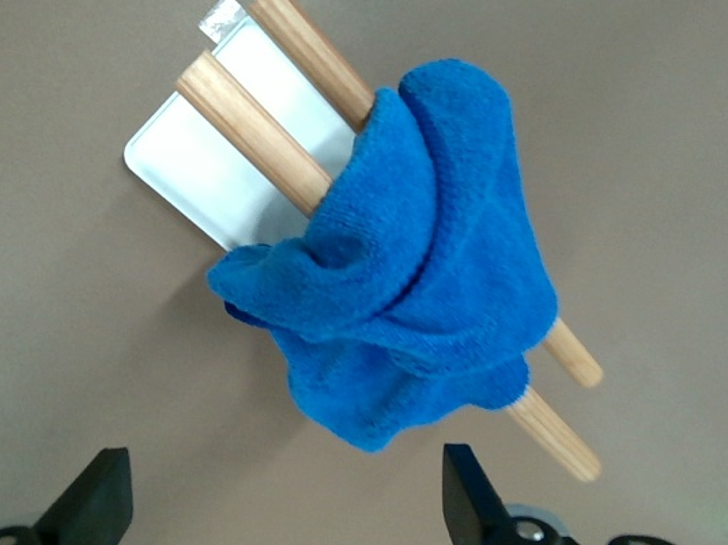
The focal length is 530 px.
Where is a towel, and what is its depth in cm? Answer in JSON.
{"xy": [427, 279], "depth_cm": 17.1}
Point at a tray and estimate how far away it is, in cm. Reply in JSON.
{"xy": [189, 158], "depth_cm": 27.4}
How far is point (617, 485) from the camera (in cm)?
42.7
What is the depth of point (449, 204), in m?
0.178
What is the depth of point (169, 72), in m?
0.269
